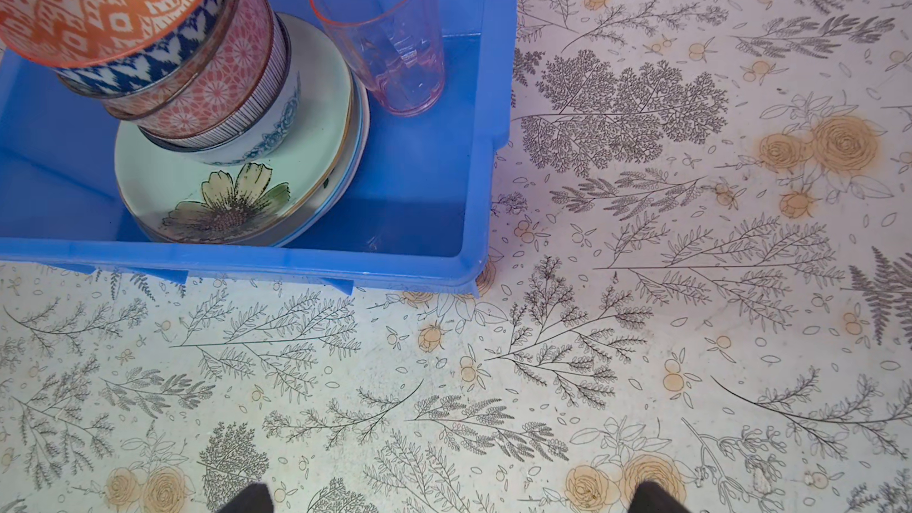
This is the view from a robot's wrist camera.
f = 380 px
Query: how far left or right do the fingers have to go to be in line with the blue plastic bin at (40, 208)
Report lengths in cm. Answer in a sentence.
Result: Measured left/right from the fingertips, the blue plastic bin at (40, 208) sits 31.5 centimetres to the left.
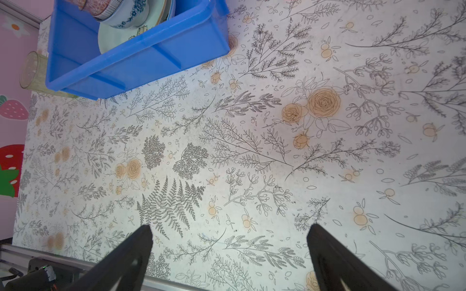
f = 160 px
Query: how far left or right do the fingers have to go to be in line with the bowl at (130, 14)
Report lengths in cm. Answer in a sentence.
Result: Measured left/right from the fingertips, the bowl at (130, 14) sits 16.5 centimetres to the left.
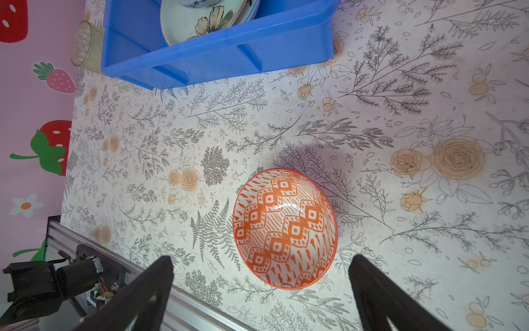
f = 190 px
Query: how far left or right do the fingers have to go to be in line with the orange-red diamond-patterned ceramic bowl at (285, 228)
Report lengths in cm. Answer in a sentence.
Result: Measured left/right from the fingertips, the orange-red diamond-patterned ceramic bowl at (285, 228) sits 3.4 centimetres to the right.
